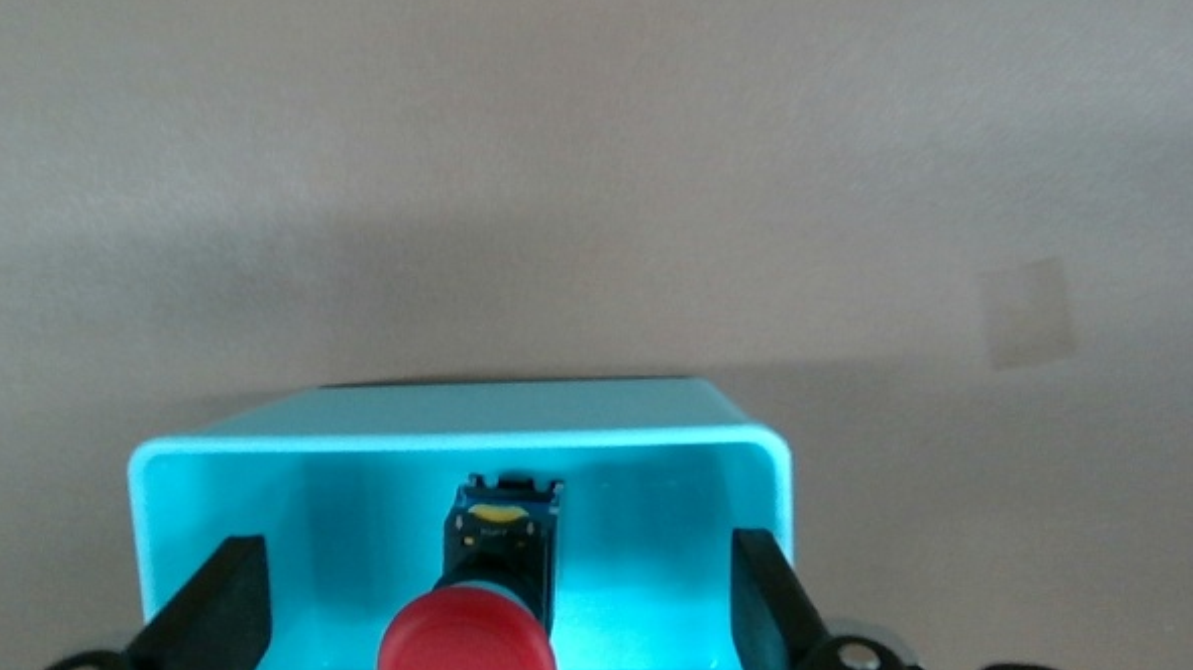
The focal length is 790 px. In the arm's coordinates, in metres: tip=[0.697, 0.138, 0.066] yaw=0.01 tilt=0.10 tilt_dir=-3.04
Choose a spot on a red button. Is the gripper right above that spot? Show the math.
Red button: at (469, 660)
Going straight down, the gripper lands at: (543, 437)
Gap right in the image ≈ -0.007 m
Gap up in the image ≈ -0.020 m
Image right, in the arm's axes = (cos(yaw), sin(yaw)) = (cos(0.01), sin(0.01)) = (1.000, 0.010)
Image up, in the arm's axes = (-sin(yaw), cos(yaw)) = (-0.010, 1.000)
Move = gap right · image right + gap up · image up = -0.007 · (1.000, 0.010) + (-0.020) · (-0.010, 1.000) = (-0.007, -0.020) m
Target = tip + move = (0.697, 0.138) + (-0.007, -0.020) = (0.690, 0.118) m
Length of the move = √((-0.007)² + (-0.020)²) = 0.021 m
Lined up (within 0.02 m)? 0.021 ≥ 0.02, so no
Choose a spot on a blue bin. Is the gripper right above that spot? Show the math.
Blue bin: at (338, 473)
Going straight down, the gripper lands at: (543, 437)
Gap right in the image ≈ -0.064 m
Gap up in the image ≈ -0.011 m
Image right, in the arm's axes = (cos(yaw), sin(yaw)) = (cos(0.01), sin(0.01)) = (1.000, 0.010)
Image up, in the arm's axes = (-sin(yaw), cos(yaw)) = (-0.010, 1.000)
Move = gap right · image right + gap up · image up = -0.064 · (1.000, 0.010) + (-0.011) · (-0.010, 1.000) = (-0.064, -0.012) m
Target = tip + move = (0.697, 0.138) + (-0.064, -0.012) = (0.633, 0.126) m
Length of the move = √((-0.064)² + (-0.012)²) = 0.065 m
Lined up (within 0.02 m)? 0.065 ≥ 0.02, so no
